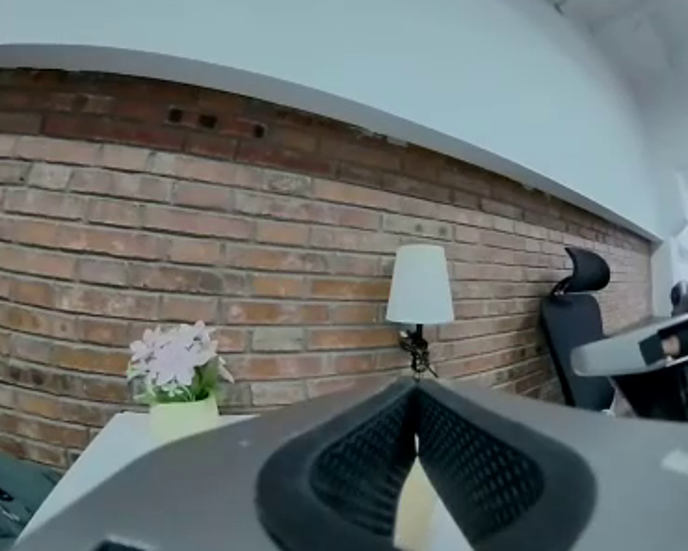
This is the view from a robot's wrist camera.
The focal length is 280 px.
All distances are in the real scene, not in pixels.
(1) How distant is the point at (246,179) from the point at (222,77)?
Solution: 22.8 centimeters
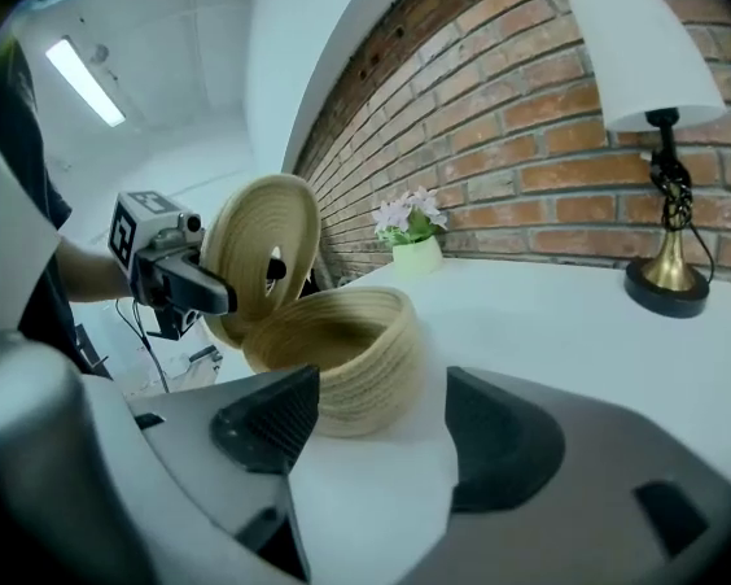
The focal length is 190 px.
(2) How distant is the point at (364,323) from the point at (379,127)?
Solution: 60.7 centimeters
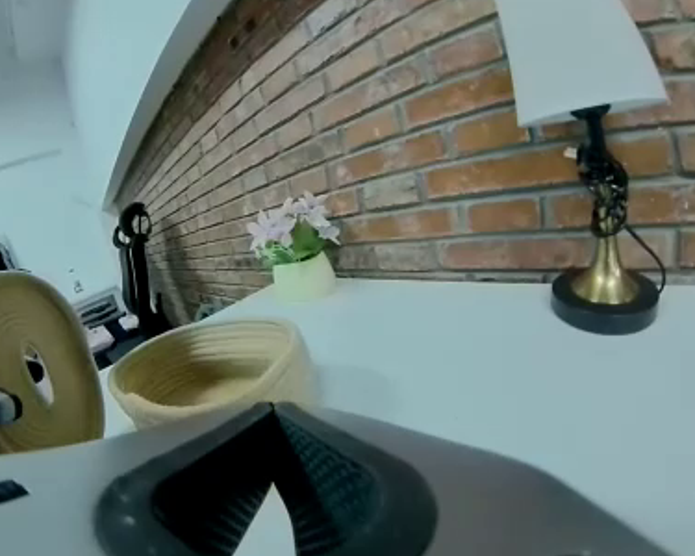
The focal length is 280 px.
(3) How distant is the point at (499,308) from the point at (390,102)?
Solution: 35.5 centimeters
